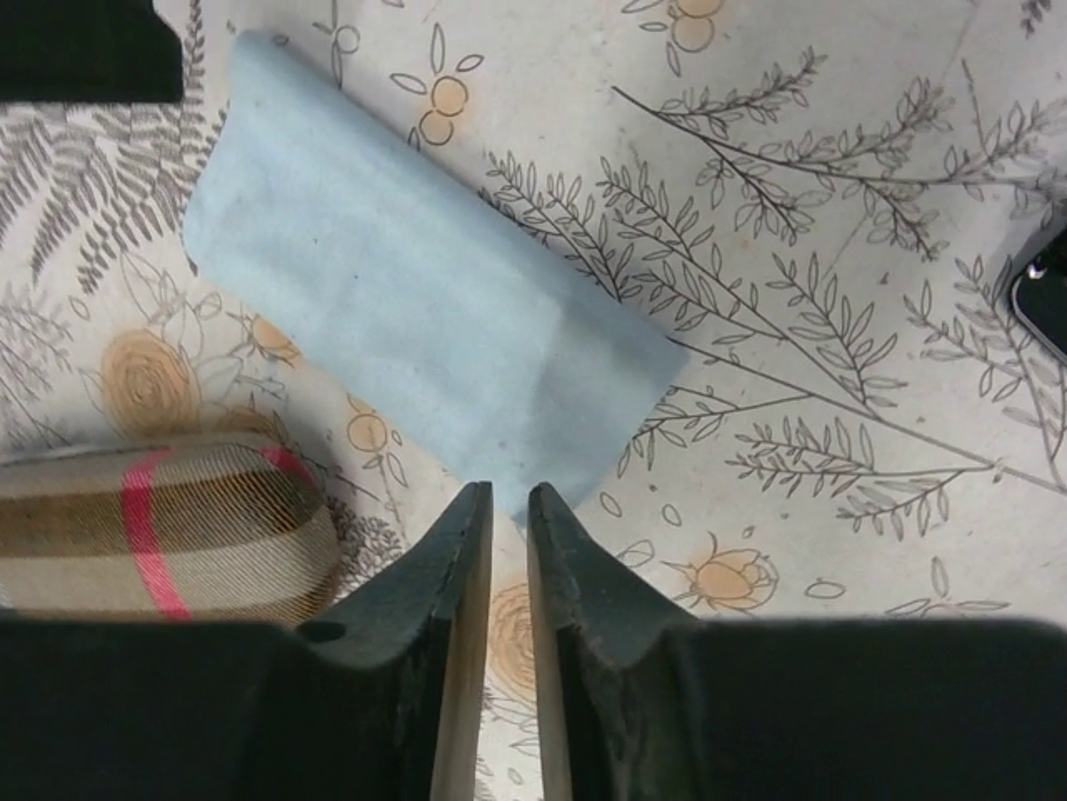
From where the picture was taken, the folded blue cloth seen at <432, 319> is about 19.0 centimetres away.
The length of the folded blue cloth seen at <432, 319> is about 13.8 centimetres.
